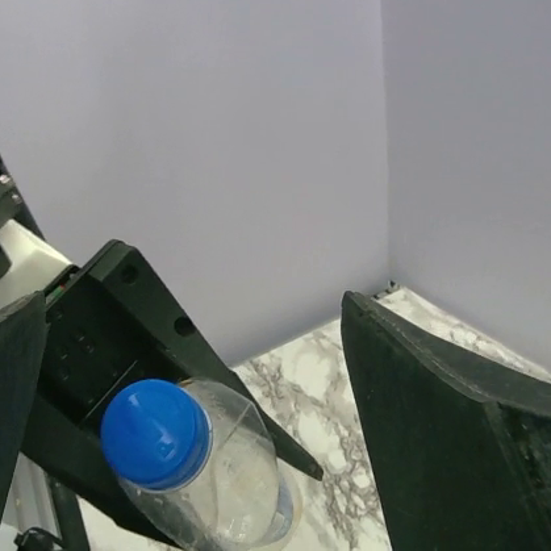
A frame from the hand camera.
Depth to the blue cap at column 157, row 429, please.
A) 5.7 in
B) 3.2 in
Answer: A
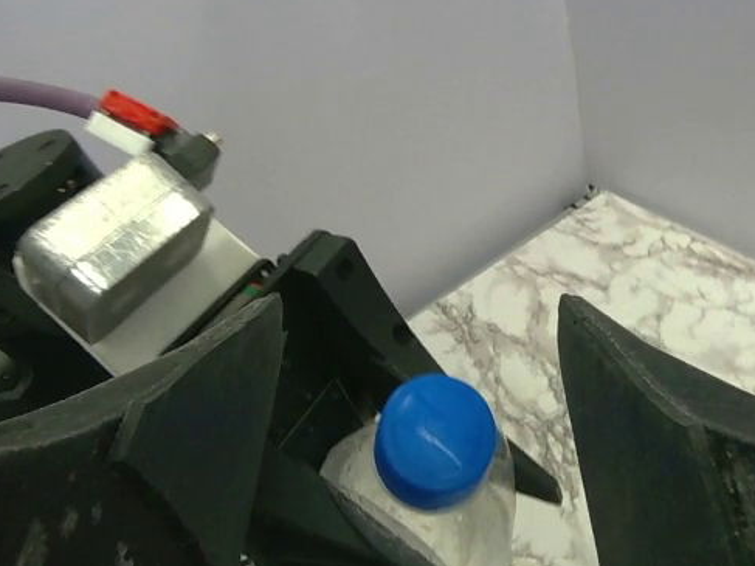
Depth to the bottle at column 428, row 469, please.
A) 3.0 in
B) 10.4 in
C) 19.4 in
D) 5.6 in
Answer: D
